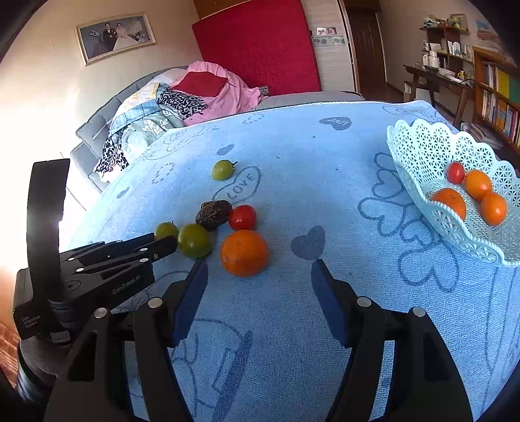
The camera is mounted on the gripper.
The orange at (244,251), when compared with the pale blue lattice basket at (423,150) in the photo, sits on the left.
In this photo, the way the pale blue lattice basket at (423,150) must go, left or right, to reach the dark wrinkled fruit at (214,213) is left.
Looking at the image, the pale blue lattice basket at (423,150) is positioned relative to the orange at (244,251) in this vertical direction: up.
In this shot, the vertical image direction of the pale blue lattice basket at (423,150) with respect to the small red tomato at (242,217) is up.
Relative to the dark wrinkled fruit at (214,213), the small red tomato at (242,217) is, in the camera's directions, 3cm right, 0cm down and 0cm back.
